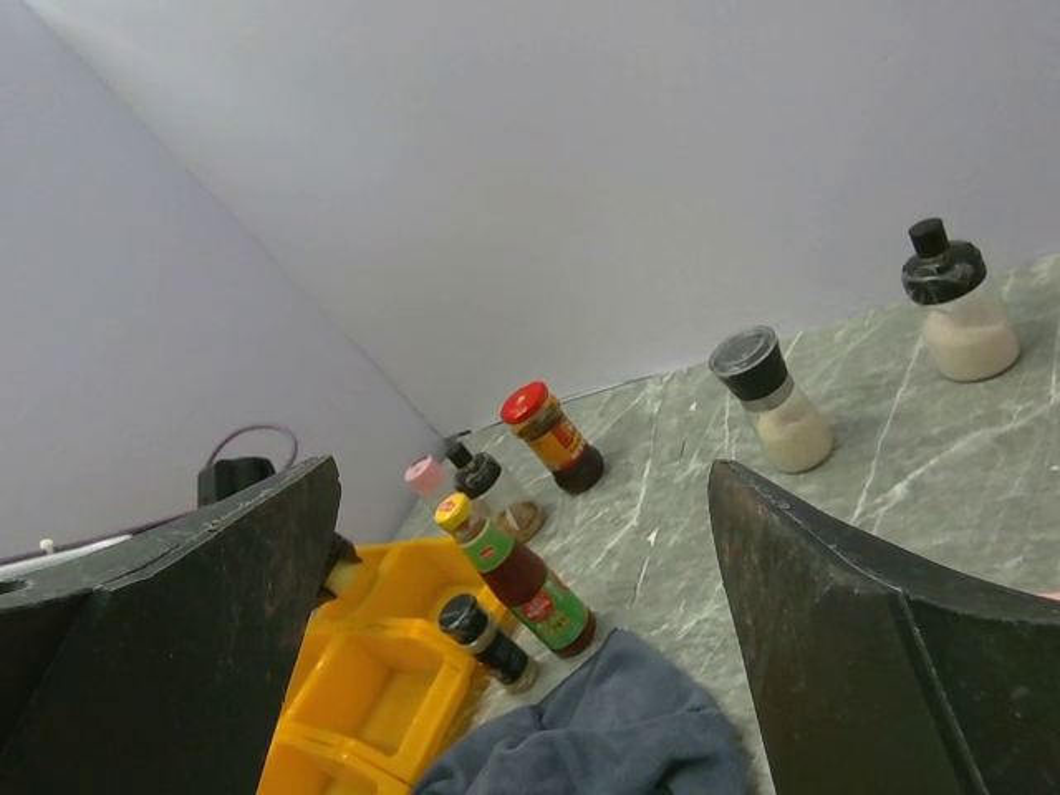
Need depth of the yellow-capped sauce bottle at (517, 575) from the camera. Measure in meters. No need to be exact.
Approximately 0.56 meters.

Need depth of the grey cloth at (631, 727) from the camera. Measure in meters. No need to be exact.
Approximately 0.48 meters.

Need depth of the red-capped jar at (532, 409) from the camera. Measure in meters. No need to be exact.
Approximately 0.74 meters.

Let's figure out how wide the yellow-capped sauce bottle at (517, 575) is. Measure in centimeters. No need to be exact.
Approximately 5 centimeters.

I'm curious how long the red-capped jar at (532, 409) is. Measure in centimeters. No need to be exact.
Approximately 15 centimeters.

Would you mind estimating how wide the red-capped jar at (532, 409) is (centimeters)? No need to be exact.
Approximately 5 centimeters.

